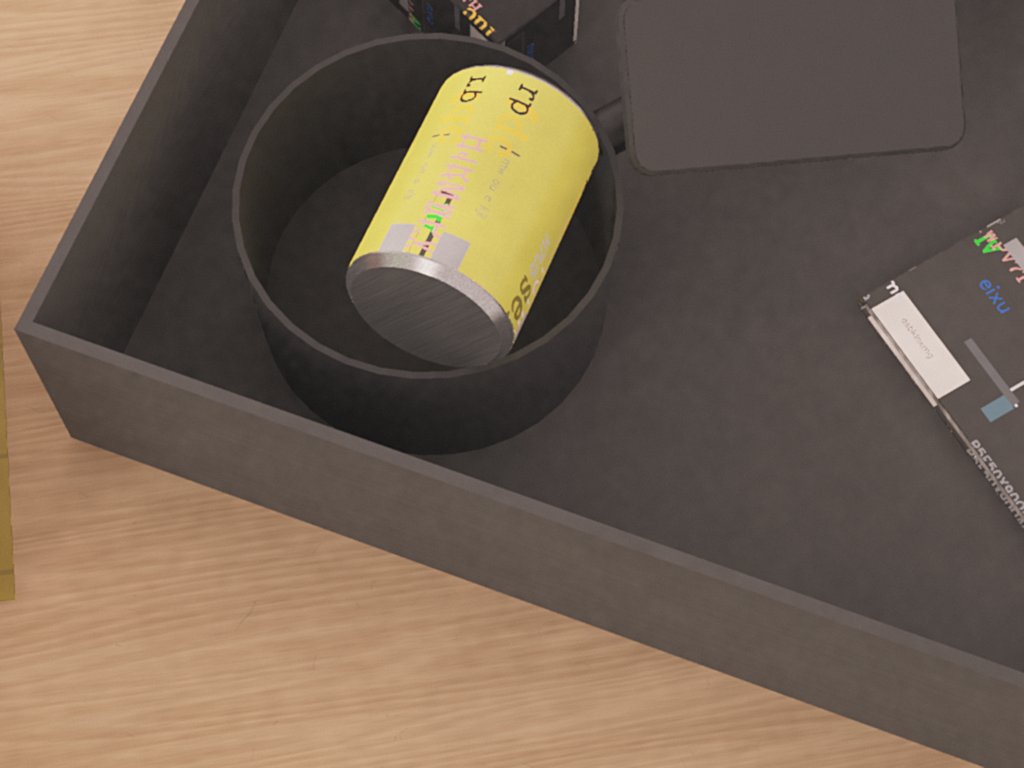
Operator: Which is the more distant of the can near (474, 216) and the spot at (803, 494)?
Robot: I'd go with the spot at (803, 494).
Operator: Which is the more distant of the spot at (204, 145) and the spot at (828, 662)?
Robot: I'd go with the spot at (204, 145).
Operator: Quick one: depth of the spot at (329, 139)? No need to be exact.
Robot: Around 937 mm.
Operator: The spot at (833, 387) — depth? No need to be exact.
Robot: Estimated at 930 mm.
Operator: More than 510 mm between the camera and the spot at (608, 274)? True or false?
Robot: true
Operator: Give me the depth of the spot at (673, 517). No need to be exact.
Robot: Maybe 904 mm.
Operator: Distance from the spot at (204, 145) to the spot at (673, 517)? No need to be exact.
Robot: That's roughly 284 mm.
Operator: The spot at (828, 662) from the spot at (833, 387), distance? No need to be exact.
Robot: Around 164 mm.
